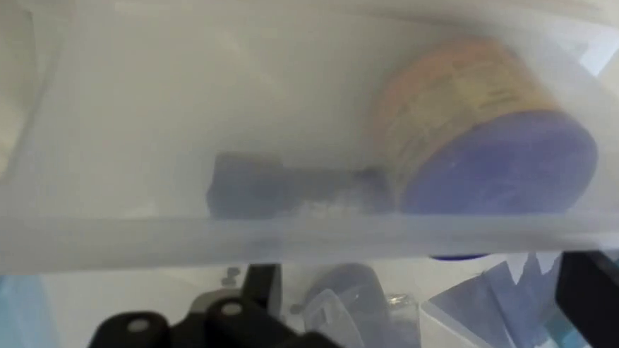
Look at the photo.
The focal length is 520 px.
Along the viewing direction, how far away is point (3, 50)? I'd say 8.9 inches.
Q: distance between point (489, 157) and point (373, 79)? I'd say 3.2 inches.
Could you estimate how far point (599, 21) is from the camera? Estimated at 10.5 inches.
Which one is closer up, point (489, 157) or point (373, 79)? Point (489, 157), I think.
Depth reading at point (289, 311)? Looks like 16.0 inches.
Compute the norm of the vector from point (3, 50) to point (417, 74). It's about 7.1 inches.
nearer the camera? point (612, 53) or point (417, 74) Point (417, 74) is in front.
